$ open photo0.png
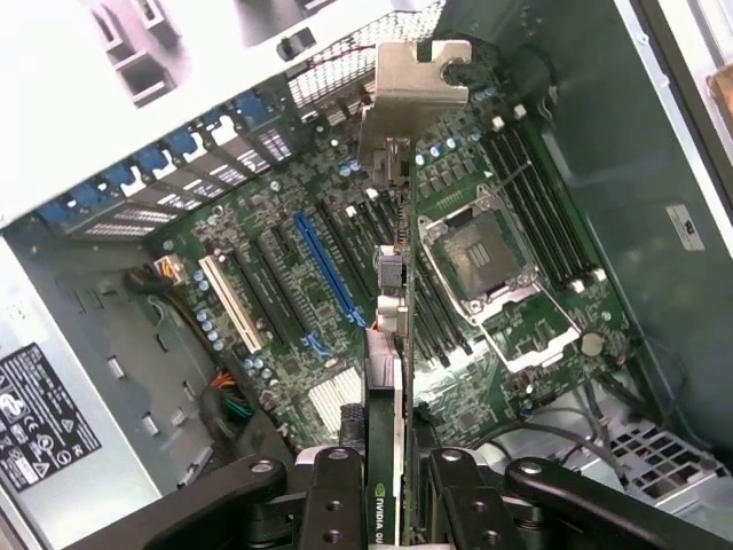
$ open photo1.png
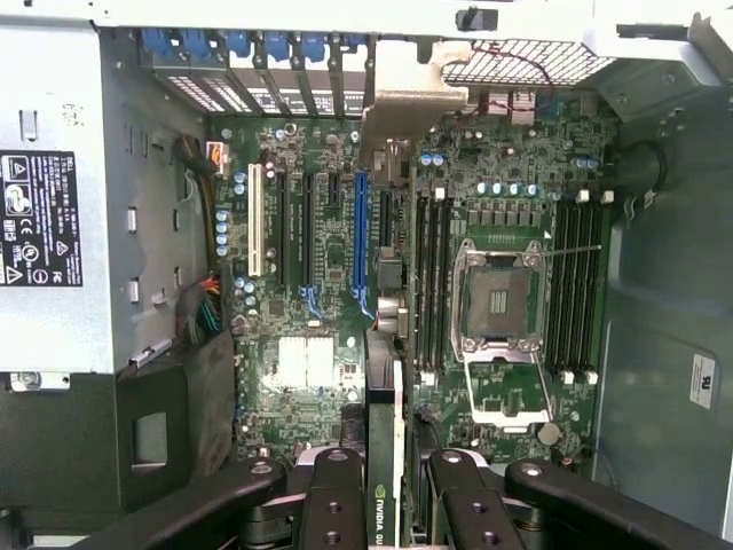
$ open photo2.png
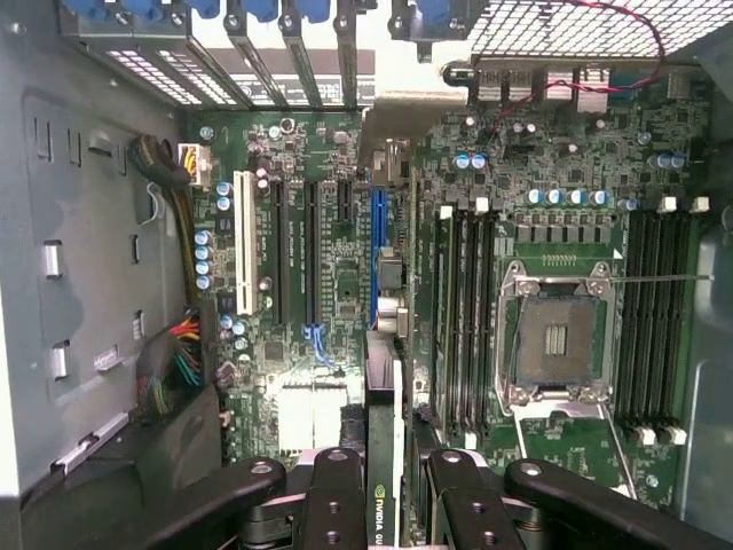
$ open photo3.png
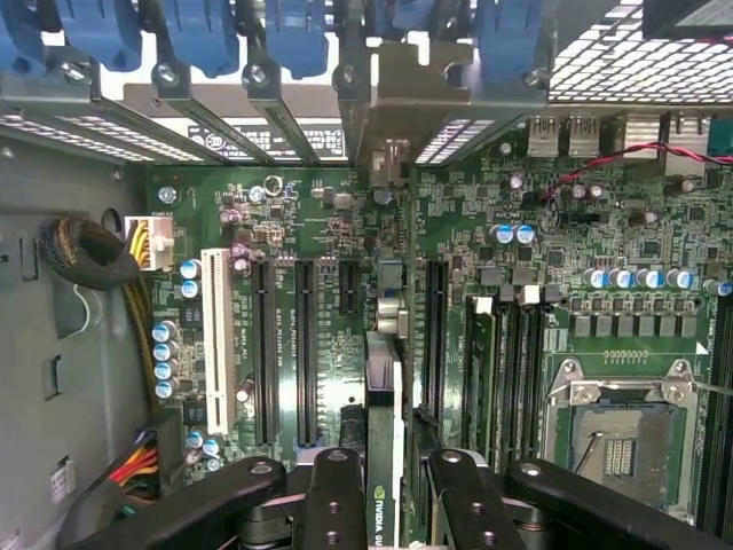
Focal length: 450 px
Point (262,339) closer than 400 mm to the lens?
yep
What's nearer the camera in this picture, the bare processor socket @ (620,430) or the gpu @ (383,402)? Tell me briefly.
It looks like the gpu is nearer.
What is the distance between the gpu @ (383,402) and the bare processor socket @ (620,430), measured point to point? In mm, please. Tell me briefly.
They're about 160 mm apart.
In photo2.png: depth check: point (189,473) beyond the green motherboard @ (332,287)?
nope
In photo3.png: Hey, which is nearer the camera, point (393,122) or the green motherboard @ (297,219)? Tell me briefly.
Looks like point (393,122).
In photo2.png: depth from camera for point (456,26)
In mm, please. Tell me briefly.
166 mm from the camera.
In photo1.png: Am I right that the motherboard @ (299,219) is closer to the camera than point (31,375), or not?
nope
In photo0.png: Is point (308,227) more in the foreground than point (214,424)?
nope
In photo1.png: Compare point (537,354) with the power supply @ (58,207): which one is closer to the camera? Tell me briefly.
The power supply @ (58,207) is closer to the camera.
